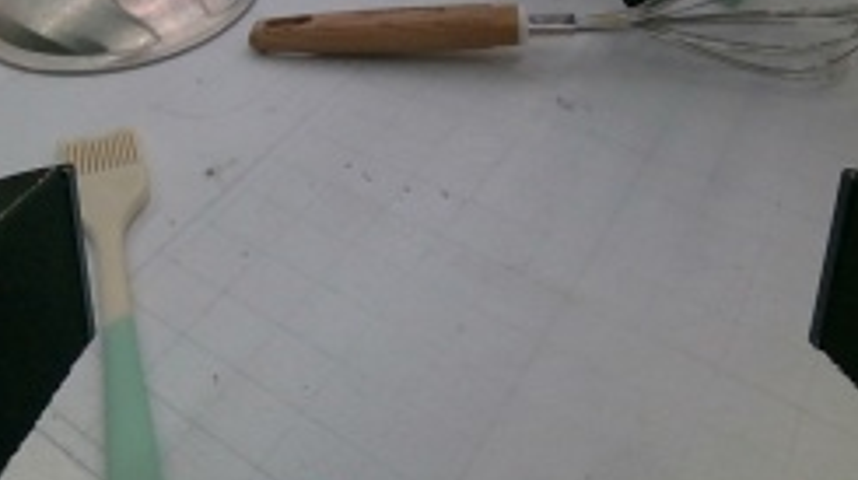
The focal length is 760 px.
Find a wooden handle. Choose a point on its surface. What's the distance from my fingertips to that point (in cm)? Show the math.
Where the fingertips would meet: at (440, 204), depth: about 11.4 cm
Wooden handle: at (443, 26), depth: about 32.5 cm
Forward = object depth - fingertip depth = 32.5 - 11.4 = 21.1 cm
Right of the fingertips: about 1.9 cm
Down from the fingertips: about -6.2 cm
Distance = sqrt(forward^2 + right^2 + down^2) = sqrt(21.1^2 + 1.9^2 + (-6.2)^2) = 22.1 cm
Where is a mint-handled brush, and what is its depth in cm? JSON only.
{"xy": [103, 159], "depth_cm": 28.7}
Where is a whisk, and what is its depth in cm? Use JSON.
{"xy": [789, 26], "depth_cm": 36.0}
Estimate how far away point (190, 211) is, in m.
0.28
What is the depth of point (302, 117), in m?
0.31
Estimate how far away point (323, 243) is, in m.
0.26
